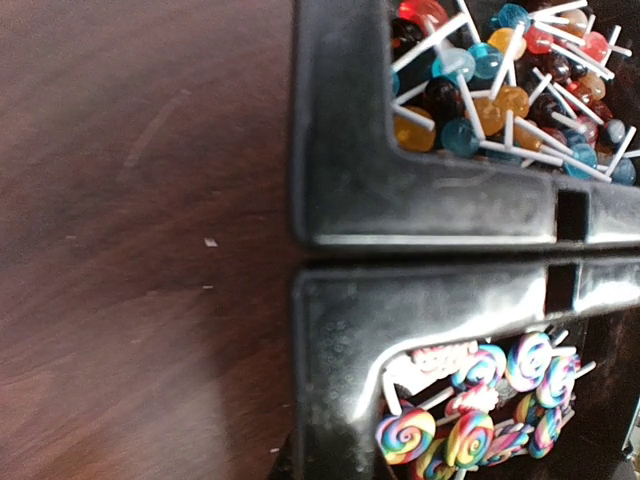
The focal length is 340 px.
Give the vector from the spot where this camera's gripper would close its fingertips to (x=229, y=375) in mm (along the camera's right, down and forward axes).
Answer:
(-53, 12, 70)

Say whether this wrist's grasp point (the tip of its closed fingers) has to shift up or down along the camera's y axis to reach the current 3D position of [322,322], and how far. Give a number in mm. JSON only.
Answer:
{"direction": "up", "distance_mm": 44}

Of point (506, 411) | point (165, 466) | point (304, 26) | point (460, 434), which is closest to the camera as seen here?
point (304, 26)

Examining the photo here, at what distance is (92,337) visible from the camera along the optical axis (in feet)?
0.441

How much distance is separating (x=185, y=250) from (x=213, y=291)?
0.024 meters

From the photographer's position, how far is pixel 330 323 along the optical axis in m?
0.043

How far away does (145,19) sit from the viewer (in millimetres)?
130

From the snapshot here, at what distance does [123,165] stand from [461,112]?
153 millimetres

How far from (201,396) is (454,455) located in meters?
0.126

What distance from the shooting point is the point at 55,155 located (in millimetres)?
121

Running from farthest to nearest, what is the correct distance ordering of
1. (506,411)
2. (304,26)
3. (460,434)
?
(506,411) > (460,434) > (304,26)

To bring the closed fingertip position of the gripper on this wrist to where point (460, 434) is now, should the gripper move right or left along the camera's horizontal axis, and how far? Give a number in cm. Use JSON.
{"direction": "right", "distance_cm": 4.9}

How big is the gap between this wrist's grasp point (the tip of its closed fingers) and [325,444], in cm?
5.0

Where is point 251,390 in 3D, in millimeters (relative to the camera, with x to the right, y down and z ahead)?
(-41, 75, 167)

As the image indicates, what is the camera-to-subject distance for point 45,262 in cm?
12.3

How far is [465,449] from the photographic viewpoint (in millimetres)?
107

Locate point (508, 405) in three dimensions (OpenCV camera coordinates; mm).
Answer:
(83, 71, 128)

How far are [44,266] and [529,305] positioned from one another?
0.186 m

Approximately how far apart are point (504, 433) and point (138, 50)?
0.251 metres

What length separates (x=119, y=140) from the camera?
0.440ft

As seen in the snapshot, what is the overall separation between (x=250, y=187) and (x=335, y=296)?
130 millimetres

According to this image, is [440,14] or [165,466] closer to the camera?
[440,14]

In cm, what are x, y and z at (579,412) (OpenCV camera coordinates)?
(13.9, 8.9, 13.5)

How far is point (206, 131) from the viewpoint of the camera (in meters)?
0.150

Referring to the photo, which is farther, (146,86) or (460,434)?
(146,86)

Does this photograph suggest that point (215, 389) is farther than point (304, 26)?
Yes

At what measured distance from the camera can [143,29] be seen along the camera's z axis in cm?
13.1
